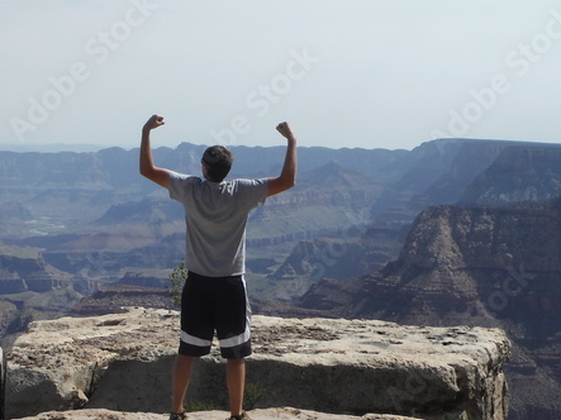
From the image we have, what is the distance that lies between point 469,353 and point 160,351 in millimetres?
2814

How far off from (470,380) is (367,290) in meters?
62.7

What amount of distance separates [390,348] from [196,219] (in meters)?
3.32

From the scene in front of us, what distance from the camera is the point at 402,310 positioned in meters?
64.8

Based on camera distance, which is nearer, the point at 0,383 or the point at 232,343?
the point at 232,343

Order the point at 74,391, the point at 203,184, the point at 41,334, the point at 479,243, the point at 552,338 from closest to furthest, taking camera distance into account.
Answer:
the point at 203,184 → the point at 74,391 → the point at 41,334 → the point at 552,338 → the point at 479,243

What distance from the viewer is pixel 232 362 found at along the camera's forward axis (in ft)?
17.8

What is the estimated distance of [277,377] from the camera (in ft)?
24.0

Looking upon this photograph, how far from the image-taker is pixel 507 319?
217 ft

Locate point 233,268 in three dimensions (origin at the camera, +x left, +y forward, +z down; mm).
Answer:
(303, 5345, 378)

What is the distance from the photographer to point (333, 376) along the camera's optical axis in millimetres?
7336

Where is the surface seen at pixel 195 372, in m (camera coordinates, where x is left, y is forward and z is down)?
(0.77, 7.51, 1.48)

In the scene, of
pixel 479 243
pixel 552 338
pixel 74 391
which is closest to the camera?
pixel 74 391

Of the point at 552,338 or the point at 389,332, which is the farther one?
the point at 552,338

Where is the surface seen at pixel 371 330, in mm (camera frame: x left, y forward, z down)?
(-933, 8882, 1268)

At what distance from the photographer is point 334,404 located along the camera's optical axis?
23.9 feet

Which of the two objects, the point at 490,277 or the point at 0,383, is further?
the point at 490,277

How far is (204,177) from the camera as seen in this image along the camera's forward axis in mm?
5401

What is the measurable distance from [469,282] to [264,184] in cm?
6702

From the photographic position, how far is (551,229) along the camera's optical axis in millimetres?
74129

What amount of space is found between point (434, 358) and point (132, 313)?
3681 mm

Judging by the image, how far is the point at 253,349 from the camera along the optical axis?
7660mm

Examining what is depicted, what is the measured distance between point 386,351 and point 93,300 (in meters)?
64.5
